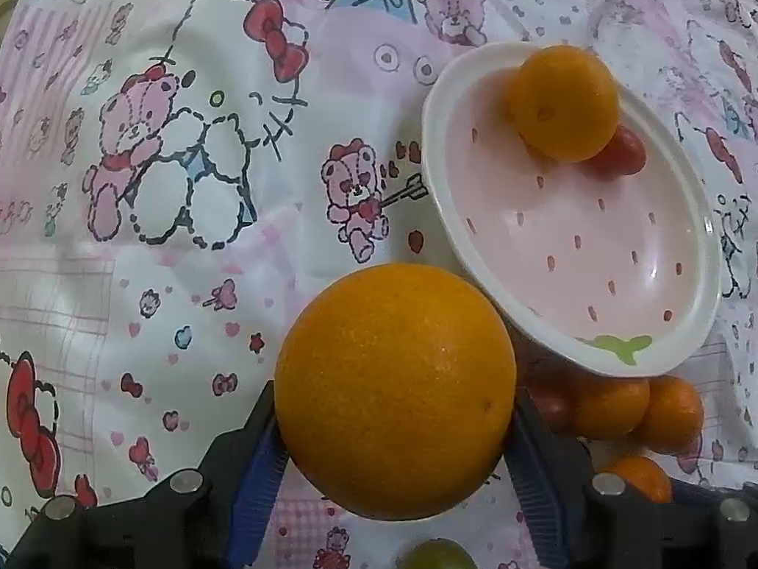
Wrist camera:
In reality, the large orange at pixel (393, 389) is 54 mm wide.
